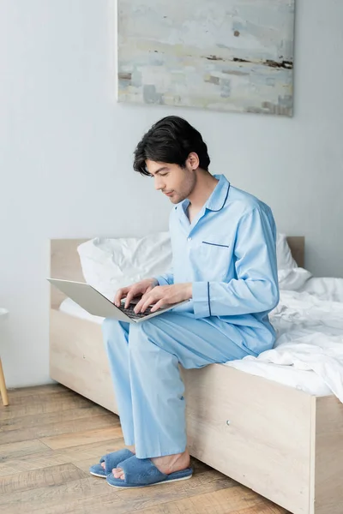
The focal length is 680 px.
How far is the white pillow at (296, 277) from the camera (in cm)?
315.4
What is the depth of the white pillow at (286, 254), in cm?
338.5
